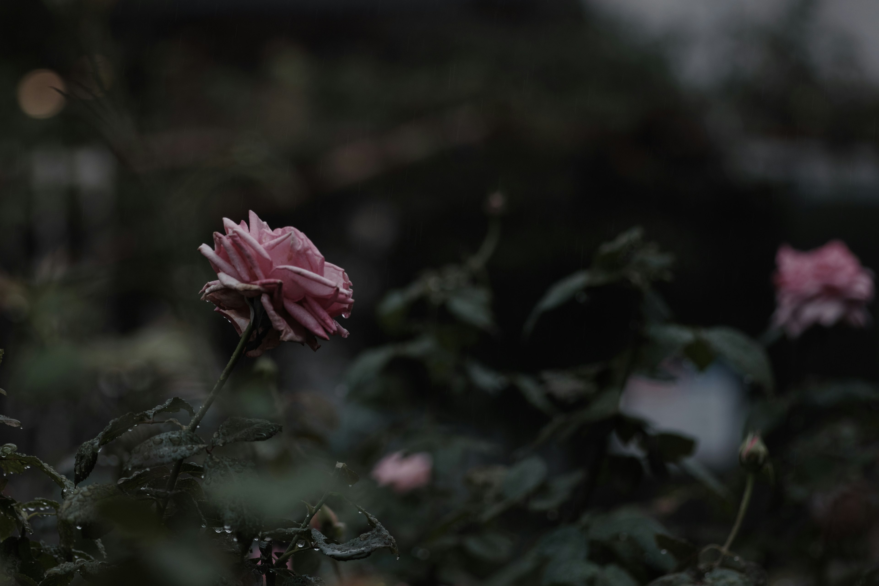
Could you tell me how long the wet leaf @ 118,431 is in the real world?
a) 5.9 centimeters b) 1.0 centimeters c) 1.8 centimeters d) 3.3 centimeters
Answer: a
